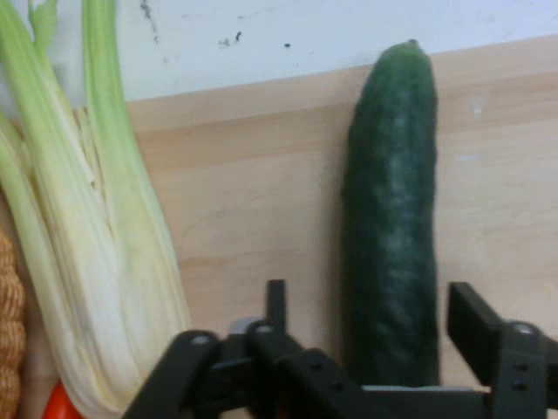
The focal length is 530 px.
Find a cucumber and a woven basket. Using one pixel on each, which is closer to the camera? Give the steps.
Cucumber: pixel (390, 340), depth: about 18.4 cm
Woven basket: pixel (12, 294), depth: about 22.7 cm
Comparison: 18.4 < 22.7
Answer: cucumber
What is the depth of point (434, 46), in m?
0.283
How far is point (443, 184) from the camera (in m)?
0.253
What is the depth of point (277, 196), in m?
0.260
